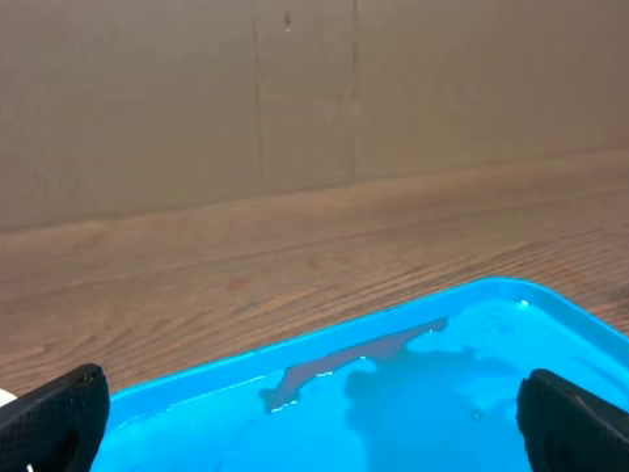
The distance from the camera to the spot at pixel <345, 210> is 595 mm.
From the viewpoint of this photo, the spot at pixel <264, 142> is 616 mm away.
As far as I can tell, the spot at pixel <113, 277> is 454 mm from the camera.
The photo places the spot at pixel <343, 414> at a depth of 294 mm.
